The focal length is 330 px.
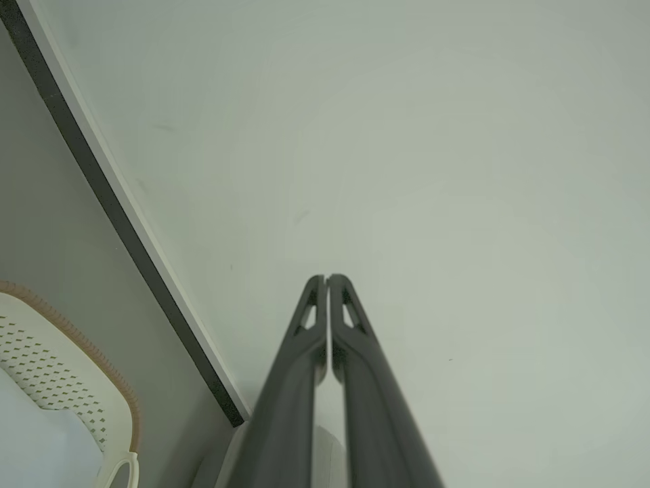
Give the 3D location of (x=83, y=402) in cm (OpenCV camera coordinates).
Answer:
(-32.1, 21.0, 41.2)

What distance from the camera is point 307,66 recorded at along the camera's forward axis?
0.505 meters

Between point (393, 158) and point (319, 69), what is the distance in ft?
0.590

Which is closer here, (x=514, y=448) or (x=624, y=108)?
(x=624, y=108)

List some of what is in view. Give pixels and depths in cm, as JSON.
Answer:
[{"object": "basket", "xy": [31, 359], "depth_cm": 37.1}]

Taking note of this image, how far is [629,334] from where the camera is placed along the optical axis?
65.7cm

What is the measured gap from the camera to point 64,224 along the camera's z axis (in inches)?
21.39

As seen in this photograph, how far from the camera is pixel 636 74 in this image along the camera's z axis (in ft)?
1.544

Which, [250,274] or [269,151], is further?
[250,274]

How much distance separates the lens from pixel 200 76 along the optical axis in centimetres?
52.1

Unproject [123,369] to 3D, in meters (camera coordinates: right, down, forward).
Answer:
(-0.376, 0.233, 0.590)

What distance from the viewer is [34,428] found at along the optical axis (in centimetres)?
37.5

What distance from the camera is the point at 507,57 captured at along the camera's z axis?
18.93 inches

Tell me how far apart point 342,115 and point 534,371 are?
27.09 inches

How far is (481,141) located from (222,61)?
1.387ft

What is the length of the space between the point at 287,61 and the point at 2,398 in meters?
0.572

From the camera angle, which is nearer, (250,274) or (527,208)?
(527,208)

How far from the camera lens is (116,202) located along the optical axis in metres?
0.622
